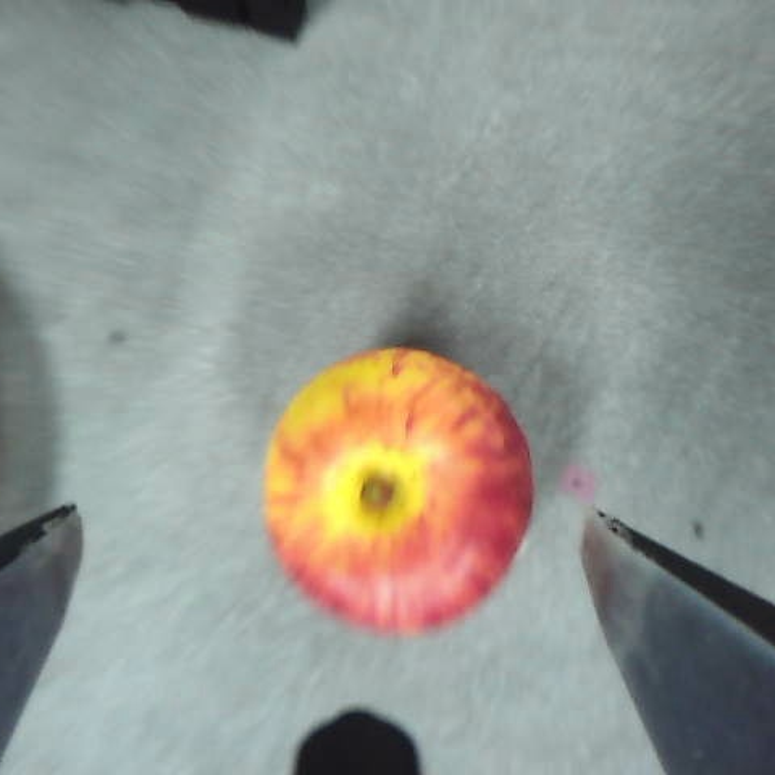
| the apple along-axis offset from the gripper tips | 1.5 inches. |
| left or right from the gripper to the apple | Right. |
